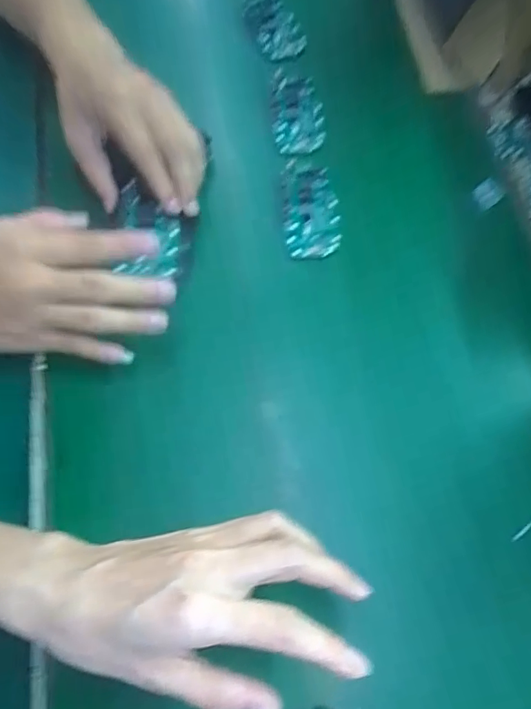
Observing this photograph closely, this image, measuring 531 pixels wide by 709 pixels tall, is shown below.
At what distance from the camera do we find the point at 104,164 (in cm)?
39.3

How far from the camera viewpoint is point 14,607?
21.0cm

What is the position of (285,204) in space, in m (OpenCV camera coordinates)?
(0.020, -0.120, 0.405)

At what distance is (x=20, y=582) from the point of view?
21.6cm

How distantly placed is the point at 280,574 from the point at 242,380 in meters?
0.395

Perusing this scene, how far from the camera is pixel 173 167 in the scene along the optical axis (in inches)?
14.67

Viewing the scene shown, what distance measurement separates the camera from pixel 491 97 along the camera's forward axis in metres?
0.451

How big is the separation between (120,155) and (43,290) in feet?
0.427

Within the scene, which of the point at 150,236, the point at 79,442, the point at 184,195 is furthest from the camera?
the point at 79,442

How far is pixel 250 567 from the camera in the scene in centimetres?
20.7

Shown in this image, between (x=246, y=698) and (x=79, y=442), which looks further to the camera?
(x=79, y=442)

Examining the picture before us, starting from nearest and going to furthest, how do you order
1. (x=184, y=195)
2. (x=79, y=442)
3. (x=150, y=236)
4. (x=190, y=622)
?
(x=190, y=622), (x=150, y=236), (x=184, y=195), (x=79, y=442)

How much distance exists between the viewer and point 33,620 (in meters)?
0.206

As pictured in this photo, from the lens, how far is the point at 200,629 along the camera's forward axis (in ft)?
0.613

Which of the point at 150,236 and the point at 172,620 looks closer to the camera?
the point at 172,620

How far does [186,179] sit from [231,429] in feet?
1.145

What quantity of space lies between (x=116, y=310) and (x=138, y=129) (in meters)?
0.130

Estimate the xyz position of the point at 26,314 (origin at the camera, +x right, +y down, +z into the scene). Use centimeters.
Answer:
(-14.9, -2.1, 31.7)

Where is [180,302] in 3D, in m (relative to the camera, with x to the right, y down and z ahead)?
(-0.083, -0.048, 0.501)

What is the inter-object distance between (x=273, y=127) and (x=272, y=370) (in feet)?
0.885

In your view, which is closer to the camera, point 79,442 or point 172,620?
point 172,620

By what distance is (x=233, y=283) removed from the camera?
0.488 m

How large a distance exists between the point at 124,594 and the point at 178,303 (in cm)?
33.8
